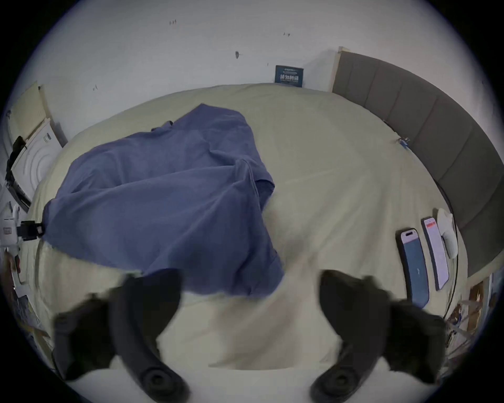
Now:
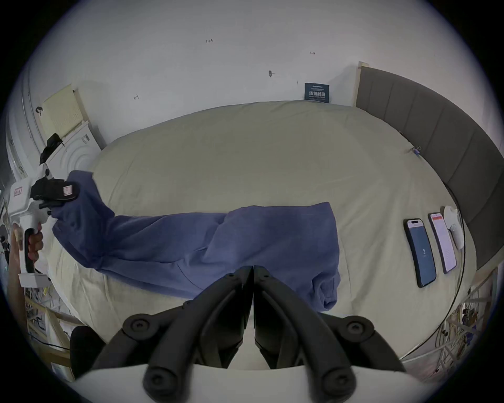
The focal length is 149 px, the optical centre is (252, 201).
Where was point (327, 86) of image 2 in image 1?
[301, 70]
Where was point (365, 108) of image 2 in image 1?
[343, 93]
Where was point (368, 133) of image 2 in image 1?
[348, 119]
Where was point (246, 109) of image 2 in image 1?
[205, 93]
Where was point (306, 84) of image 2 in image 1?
[277, 67]
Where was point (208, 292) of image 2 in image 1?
on the gripper
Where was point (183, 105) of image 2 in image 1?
[141, 92]
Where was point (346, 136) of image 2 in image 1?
[321, 121]
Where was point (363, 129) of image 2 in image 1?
[341, 114]
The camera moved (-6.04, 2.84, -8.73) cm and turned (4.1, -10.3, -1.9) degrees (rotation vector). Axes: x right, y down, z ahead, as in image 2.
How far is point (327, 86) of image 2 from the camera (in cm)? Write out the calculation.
In image 1: (301, 70)
Lens distortion: too large to triangulate
Depth by eye ≈ 71.2 cm
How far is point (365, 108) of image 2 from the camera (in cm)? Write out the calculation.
In image 1: (343, 93)
Lens distortion: too large to triangulate
Depth by eye ≈ 59.7 cm
